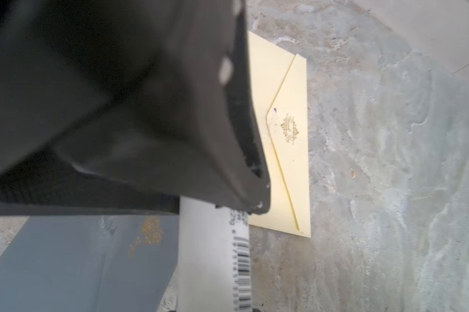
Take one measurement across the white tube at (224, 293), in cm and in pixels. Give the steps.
True span ≈ 2.3 cm
Edge pixels: (176, 293), (251, 293)
Span in pixels = 251 - 176 = 75 px
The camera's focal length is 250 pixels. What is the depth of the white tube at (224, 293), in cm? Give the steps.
Depth = focal length · true span / span in pixels = 250 · 2.3 / 75 = 7.7 cm
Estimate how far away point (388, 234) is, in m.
0.299
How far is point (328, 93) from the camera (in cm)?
33.5
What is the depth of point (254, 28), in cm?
32.2
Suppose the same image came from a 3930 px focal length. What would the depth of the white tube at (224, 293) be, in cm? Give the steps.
Depth = focal length · true span / span in pixels = 3930 · 2.3 / 75 = 120.5 cm
